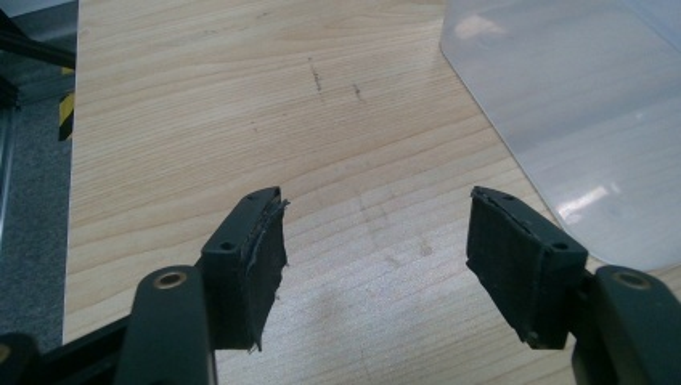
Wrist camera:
Input: How far does the camera sit from the case at pixel (579, 121)? Spell it out.
Output: eighteen centimetres
Input: How much distance separates the camera from the spot at (593, 140)? Spell it out.
Output: eighteen centimetres
Input: Which sits closer to the camera, the spot at (402, 361) or the spot at (606, 281), in this frame?
Output: the spot at (606, 281)
Input: the camera and the spot at (330, 312) less than 7.1 centimetres apart? True or false?
Output: false
Input: How far off is the spot at (212, 212) from whoever took this picture? Spell it out.
Output: eighteen centimetres
Input: Tell me the distance between the spot at (212, 212) and the case at pixel (579, 121). Spell it out.
Output: twenty centimetres
Input: What distance separates the spot at (156, 66) from the camera? Spell it out.
Output: twenty-three centimetres
